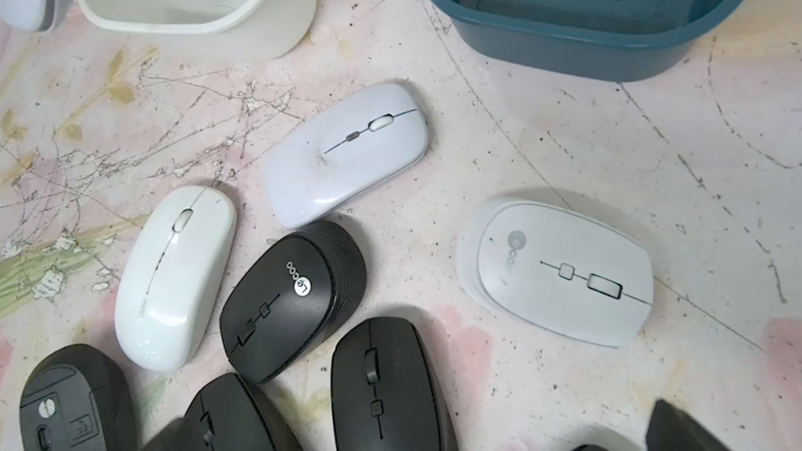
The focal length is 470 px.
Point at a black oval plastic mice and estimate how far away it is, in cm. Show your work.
Location: (395, 426)
Opposite edges: (335, 440), (448, 415)
Size in pixels = √((448 - 335)² + (440 - 415)²) = 116 px
Physical size ≈ 6.0 cm
Depth = focal length · physical size / size in pixels = 470 · 6.0 / 116 = 24.3 cm
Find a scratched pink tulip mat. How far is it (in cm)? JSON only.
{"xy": [773, 227], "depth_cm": 23.4}
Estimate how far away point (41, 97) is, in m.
0.397
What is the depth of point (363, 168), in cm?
27.5
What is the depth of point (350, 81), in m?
0.319
